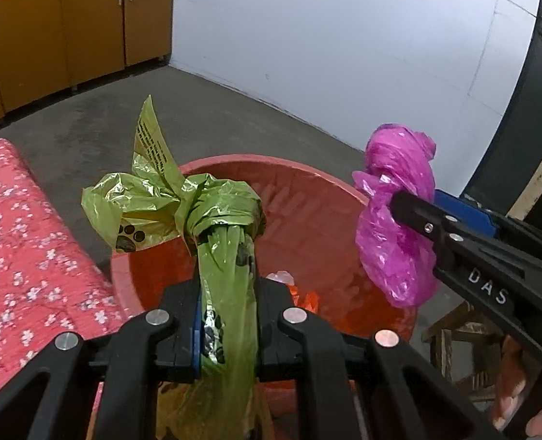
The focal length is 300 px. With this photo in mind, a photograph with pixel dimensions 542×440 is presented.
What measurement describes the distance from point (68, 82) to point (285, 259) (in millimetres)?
1583

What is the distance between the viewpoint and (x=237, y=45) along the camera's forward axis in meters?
1.405

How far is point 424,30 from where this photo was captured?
0.877 m

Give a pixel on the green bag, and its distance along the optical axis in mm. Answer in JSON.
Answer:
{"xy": [199, 209], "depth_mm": 105}

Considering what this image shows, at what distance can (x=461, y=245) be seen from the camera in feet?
0.336

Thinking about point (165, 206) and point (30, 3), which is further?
point (30, 3)

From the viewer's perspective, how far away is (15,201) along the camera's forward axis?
0.221 meters

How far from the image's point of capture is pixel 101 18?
3.733 ft

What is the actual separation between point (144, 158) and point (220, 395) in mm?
96

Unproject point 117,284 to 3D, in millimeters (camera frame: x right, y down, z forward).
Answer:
(-108, 49, 191)

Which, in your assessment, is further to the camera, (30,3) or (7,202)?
(30,3)

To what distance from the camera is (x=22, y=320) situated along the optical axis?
0.510 feet

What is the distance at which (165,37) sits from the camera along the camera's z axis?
1.576 meters

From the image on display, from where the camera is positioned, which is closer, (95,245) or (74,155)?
(95,245)

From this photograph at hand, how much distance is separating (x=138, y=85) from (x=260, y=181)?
1541 mm

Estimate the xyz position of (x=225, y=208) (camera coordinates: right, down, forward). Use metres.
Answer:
(-0.016, -0.004, 0.103)

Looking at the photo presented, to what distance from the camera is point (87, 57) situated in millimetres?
1226

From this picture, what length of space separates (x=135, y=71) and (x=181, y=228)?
198.0 cm
